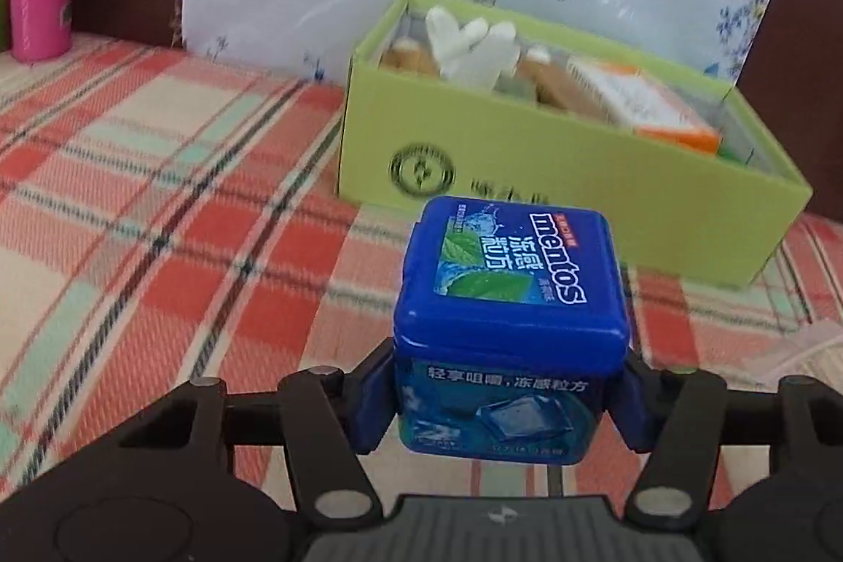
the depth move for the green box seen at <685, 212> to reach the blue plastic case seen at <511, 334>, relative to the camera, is closer
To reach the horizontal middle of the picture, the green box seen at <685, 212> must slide left.
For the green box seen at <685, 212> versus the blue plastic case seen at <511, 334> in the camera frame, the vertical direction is up.
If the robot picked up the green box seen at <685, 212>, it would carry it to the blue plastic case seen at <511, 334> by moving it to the left in the frame.
